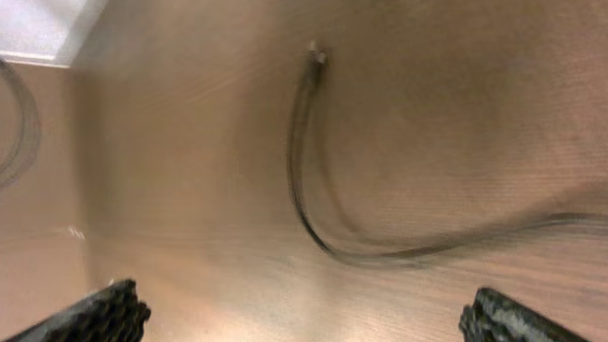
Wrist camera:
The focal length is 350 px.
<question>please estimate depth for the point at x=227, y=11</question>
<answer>33.1 centimetres.</answer>
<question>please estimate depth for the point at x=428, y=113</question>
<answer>19.4 centimetres.</answer>
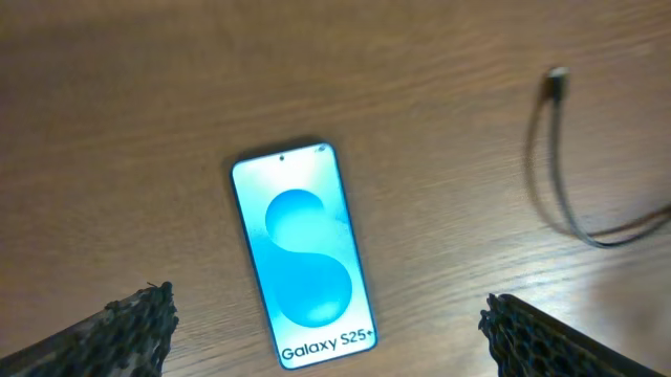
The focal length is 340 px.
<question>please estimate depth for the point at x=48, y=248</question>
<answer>23.5 centimetres.</answer>
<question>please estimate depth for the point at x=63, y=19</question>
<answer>22.6 centimetres.</answer>
